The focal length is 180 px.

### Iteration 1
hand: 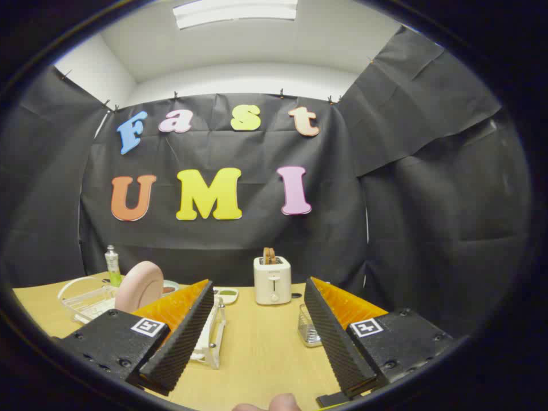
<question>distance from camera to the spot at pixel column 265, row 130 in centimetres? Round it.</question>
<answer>~101cm</answer>
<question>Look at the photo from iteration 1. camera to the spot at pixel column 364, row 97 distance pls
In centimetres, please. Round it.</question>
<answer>~85cm</answer>

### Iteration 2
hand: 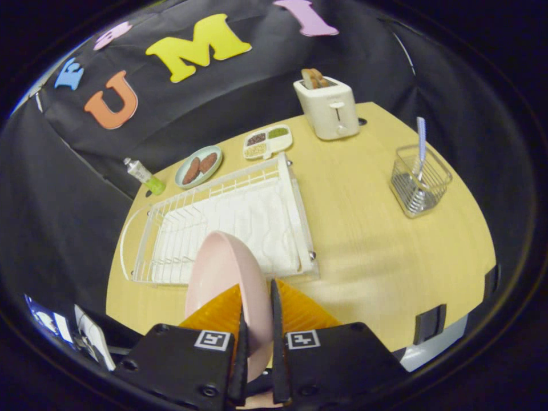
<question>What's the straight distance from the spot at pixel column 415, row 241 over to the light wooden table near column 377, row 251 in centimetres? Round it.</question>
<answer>~8cm</answer>
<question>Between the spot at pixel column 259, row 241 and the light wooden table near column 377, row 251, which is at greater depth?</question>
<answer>The spot at pixel column 259, row 241</answer>
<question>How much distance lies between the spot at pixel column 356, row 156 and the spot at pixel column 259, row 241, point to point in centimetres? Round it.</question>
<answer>~33cm</answer>
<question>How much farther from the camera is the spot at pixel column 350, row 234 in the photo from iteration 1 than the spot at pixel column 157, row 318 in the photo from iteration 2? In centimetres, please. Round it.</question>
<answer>69cm</answer>

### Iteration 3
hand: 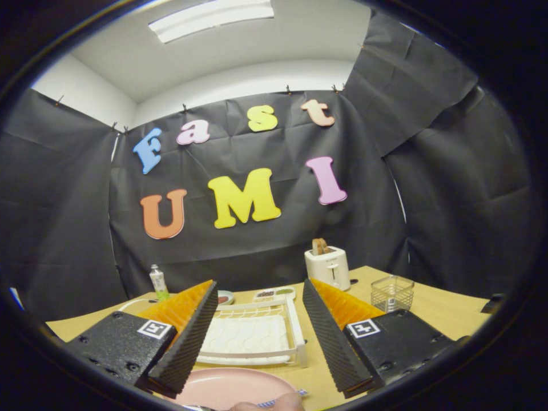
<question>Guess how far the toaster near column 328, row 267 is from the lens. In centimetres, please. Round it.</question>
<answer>~54cm</answer>
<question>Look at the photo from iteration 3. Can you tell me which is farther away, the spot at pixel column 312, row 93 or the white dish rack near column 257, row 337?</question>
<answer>The spot at pixel column 312, row 93</answer>
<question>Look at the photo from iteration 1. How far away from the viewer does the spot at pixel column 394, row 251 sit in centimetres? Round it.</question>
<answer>~73cm</answer>
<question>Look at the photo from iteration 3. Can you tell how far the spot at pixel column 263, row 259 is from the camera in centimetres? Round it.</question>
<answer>~86cm</answer>
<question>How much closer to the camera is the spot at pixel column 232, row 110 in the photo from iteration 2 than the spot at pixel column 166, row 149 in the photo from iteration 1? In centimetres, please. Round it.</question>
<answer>22cm</answer>
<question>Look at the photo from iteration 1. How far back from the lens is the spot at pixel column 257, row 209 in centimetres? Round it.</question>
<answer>~93cm</answer>
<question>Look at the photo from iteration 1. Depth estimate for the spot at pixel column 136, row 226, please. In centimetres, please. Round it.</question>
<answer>~76cm</answer>
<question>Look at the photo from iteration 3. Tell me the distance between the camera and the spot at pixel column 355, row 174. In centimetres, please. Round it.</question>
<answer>~98cm</answer>
